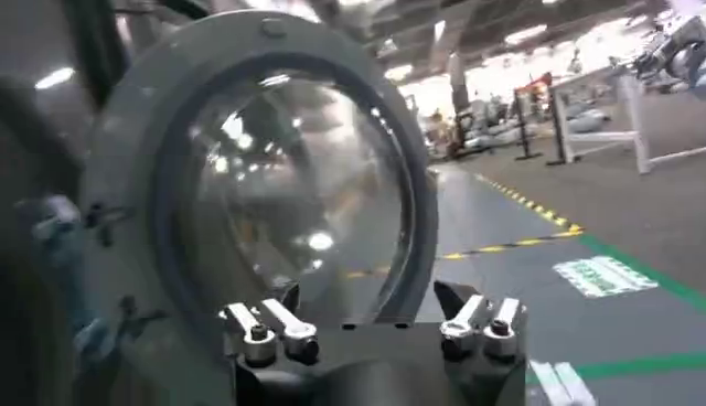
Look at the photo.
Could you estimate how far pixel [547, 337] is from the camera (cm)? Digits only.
98.4
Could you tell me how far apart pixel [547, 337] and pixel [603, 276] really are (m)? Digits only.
0.414
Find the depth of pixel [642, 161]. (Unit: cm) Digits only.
239.3
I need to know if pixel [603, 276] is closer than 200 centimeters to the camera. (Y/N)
Y
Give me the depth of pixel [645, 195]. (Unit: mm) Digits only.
1954
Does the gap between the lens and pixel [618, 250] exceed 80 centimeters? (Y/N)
Y
